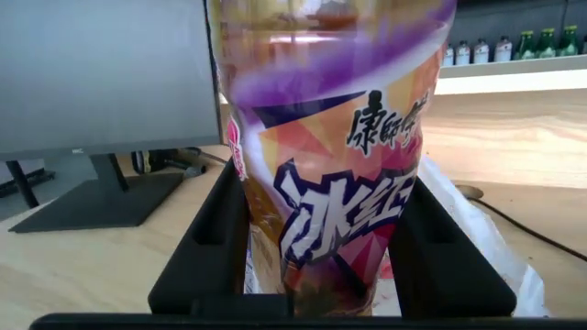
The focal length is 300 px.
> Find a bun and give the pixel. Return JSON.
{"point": null}
> Locate a bottle and estimate the distance from the camera (inches). Return JSON.
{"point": [331, 119], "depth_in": 2.5}
> How far from the camera would you say the surface at (x=292, y=99) is in inches? Return JSON.
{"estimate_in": 2.5}
> At what distance from the camera does the surface at (x=548, y=195) appear in inches? Return JSON.
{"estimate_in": 15.8}
